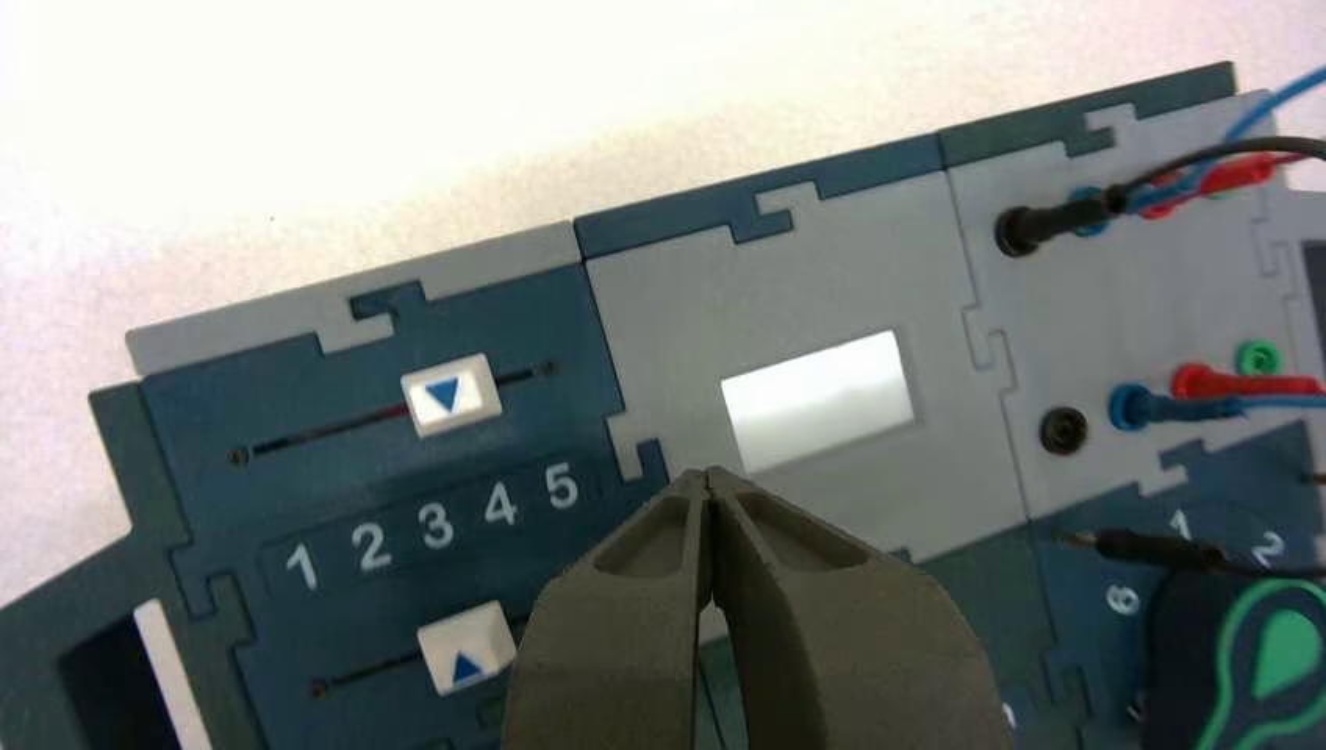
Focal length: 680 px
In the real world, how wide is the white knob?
I'd put it at 1.9 cm.
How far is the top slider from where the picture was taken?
Depth: 14.3 cm.
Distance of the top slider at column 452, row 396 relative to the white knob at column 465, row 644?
Around 5.4 cm.
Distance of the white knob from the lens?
Around 14.5 cm.
